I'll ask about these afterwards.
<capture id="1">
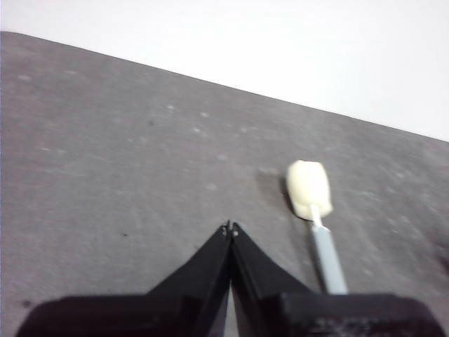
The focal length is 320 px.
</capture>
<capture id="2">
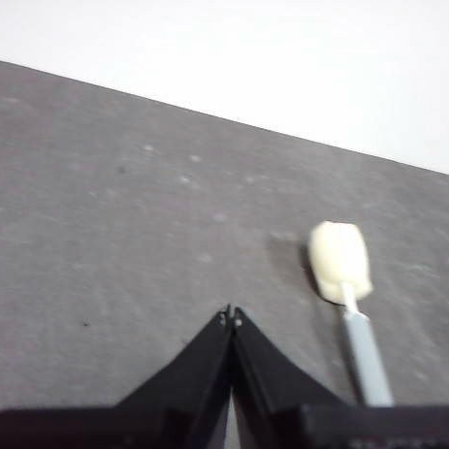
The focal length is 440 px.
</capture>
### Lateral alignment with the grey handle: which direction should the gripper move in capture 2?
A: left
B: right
B: right

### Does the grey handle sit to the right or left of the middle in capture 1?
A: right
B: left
A: right

